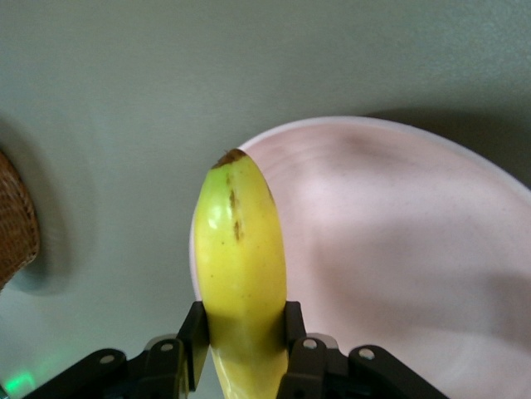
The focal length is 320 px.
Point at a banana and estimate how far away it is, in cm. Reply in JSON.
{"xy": [243, 266], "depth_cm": 12.3}
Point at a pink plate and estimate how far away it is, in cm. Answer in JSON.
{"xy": [398, 248], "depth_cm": 15.6}
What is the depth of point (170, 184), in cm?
24.2
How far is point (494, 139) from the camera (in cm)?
12.6
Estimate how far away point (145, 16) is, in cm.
20.6
